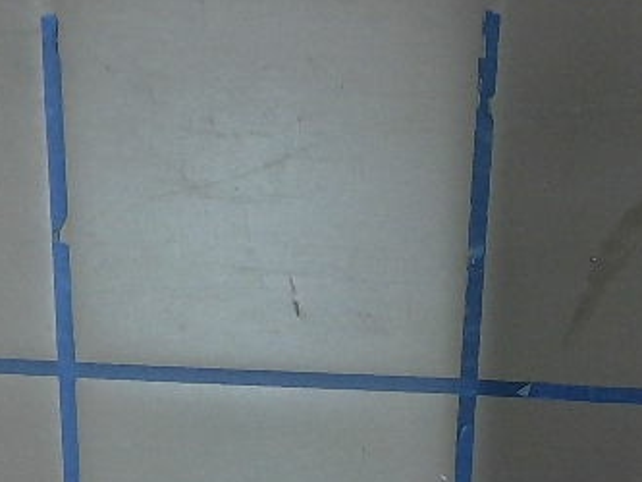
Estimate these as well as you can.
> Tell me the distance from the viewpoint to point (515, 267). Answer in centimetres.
50.5
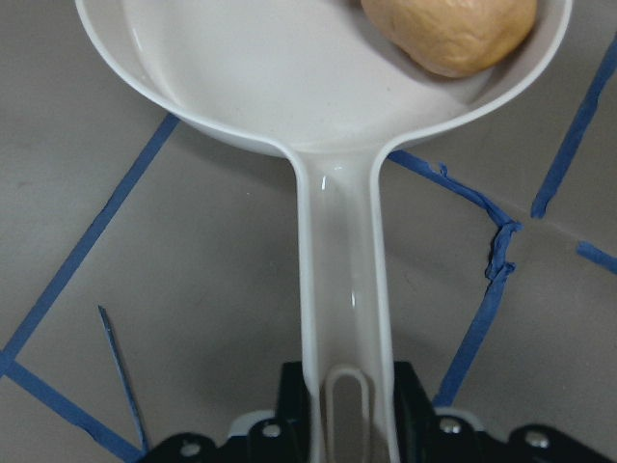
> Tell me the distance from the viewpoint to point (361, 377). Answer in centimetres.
14.6
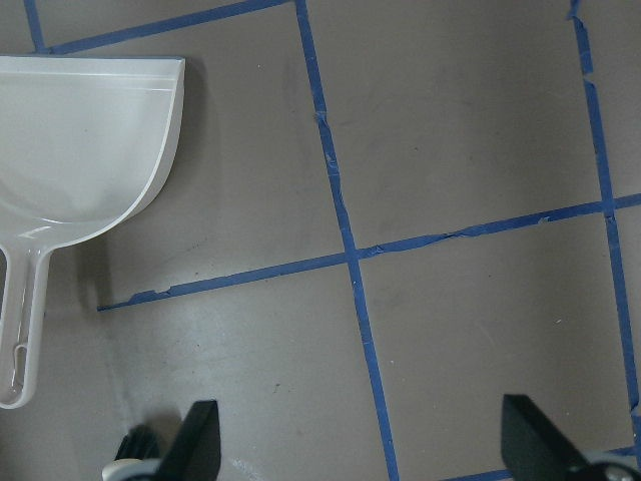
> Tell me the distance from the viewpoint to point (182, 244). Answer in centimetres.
44.1
